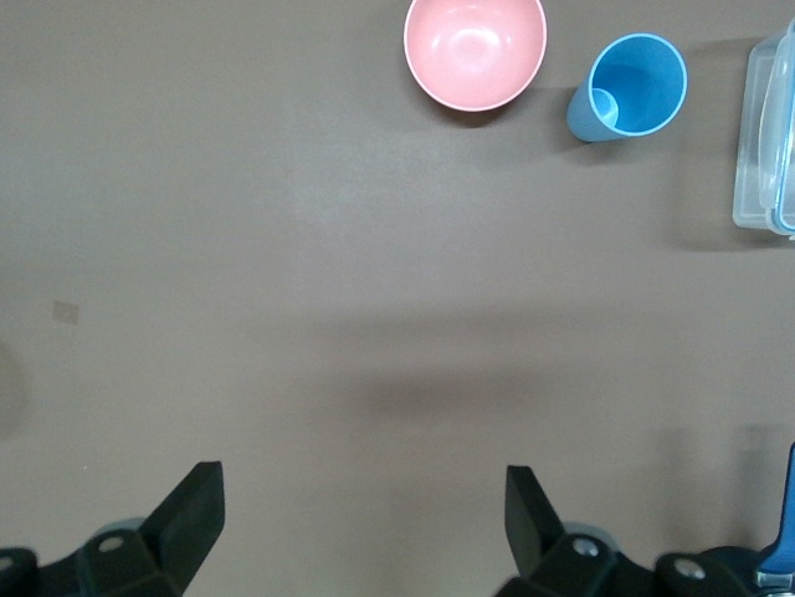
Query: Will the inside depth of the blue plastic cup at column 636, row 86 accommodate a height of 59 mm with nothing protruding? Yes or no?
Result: Yes
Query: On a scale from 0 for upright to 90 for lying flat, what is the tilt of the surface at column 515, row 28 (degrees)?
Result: About 48 deg
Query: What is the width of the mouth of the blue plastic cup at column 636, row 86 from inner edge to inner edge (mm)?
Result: About 77 mm
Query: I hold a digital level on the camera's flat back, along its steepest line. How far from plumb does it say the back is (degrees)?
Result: About 82 deg
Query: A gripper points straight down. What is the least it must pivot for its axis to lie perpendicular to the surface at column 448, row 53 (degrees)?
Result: About 10 deg
